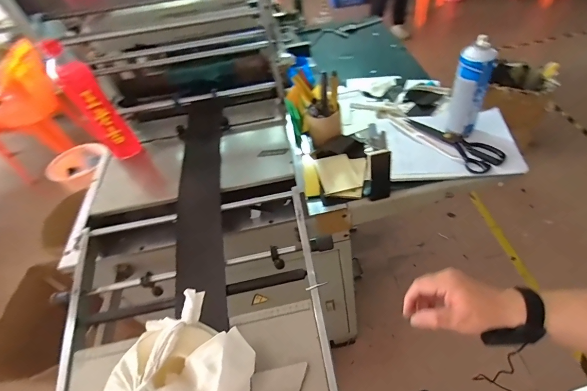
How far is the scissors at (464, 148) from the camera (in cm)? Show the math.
Opposite edges: (404, 120), (505, 154)
Actual span parallel to the image plane ≈ 24.7 cm
Span in the image = √((505 - 404)² + (154 - 120)²) = 107 px
Focal length ≈ 310 px
Depth = focal length × actual span / span in the image = 310 × 24.7 / 107 = 71.6 cm
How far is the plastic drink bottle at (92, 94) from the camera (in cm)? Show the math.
Opposite edges: (43, 40), (133, 156)
Actual span parallel to the image plane ≈ 29.6 cm
Span in the image = √((133 - 43)² + (156 - 40)²) = 147 px
Depth = focal length × actual span / span in the image = 310 × 29.6 / 147 = 62.4 cm
